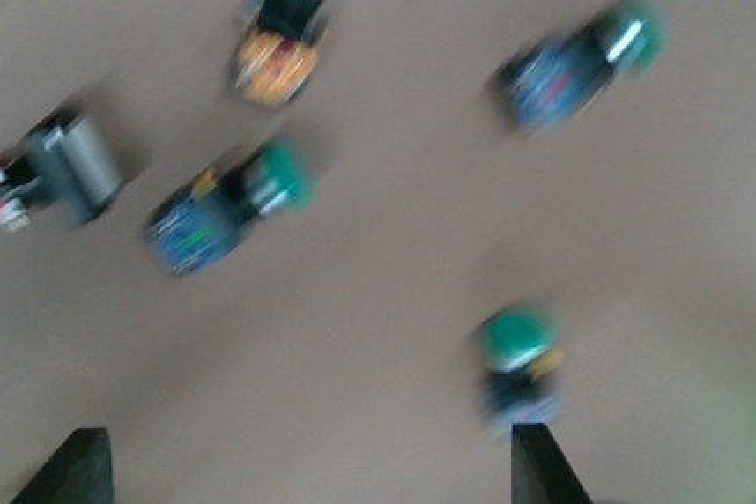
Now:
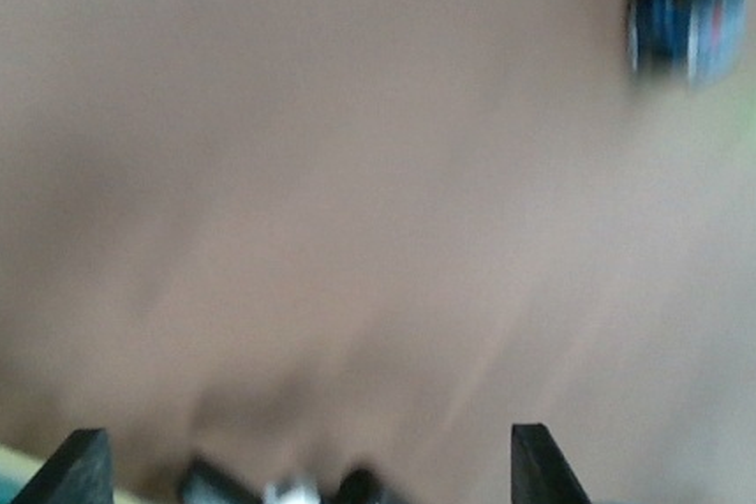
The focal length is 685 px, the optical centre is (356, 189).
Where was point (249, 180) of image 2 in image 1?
[224, 451]
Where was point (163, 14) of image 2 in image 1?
[192, 386]
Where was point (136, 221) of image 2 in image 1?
[167, 461]
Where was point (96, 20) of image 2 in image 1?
[162, 387]
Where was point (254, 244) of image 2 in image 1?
[222, 477]
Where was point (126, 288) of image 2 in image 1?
[157, 486]
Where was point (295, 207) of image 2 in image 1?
[246, 465]
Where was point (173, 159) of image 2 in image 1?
[188, 440]
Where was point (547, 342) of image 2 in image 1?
out of view
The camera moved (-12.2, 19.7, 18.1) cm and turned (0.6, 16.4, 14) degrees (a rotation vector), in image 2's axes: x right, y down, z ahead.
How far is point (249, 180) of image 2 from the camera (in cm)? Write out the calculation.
Same point in image 1: (224, 451)
Lens distortion: small
Corrected for the turn = (224, 451) rotated by (-0.6, -16.4, -14) degrees = (82, 535)
Shift in y = 535 − 180 = 355 px
Pixels from centre = 535 − 189 = 346 px
Depth = (focal length × move down − pixels from centre × move ahead) / shift = (685 × 19.7 − 346 × 18.1) / 355 = (13494.5 − 6262.6) / 355 = 7231.9 / 355 = 20.4 cm
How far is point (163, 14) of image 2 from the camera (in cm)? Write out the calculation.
Same point in image 1: (192, 386)
Lens distortion: small
Corrected for the turn = (192, 386) rotated by (-0.6, -16.4, -14) degrees = (27, 479)
Shift in y = 479 − 14 = 465 px
Pixels from centre = 479 − 189 = 290 px
Depth = (focal length × move down − pixels from centre × move ahead) / shift = (685 × 19.7 − 290 × 18.1) / 465 = (13494.5 − 5249) / 465 = 8245.5 / 465 = 17.7 cm
